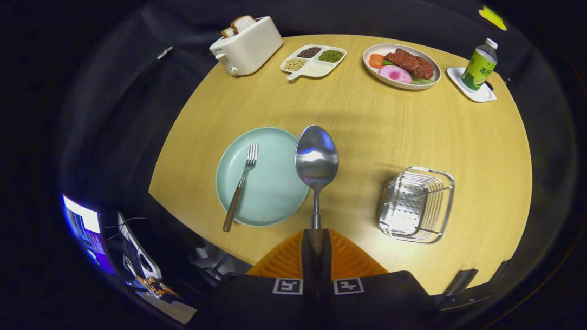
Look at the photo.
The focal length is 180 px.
The scene depth at the pale green plate @ (276, 204) is 12 inches.
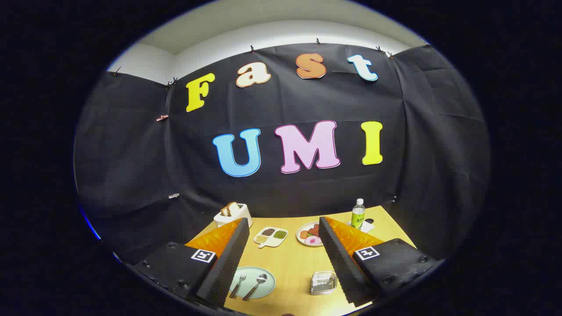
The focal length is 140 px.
The scene depth at the divided dish @ (271, 237) is 26 inches.
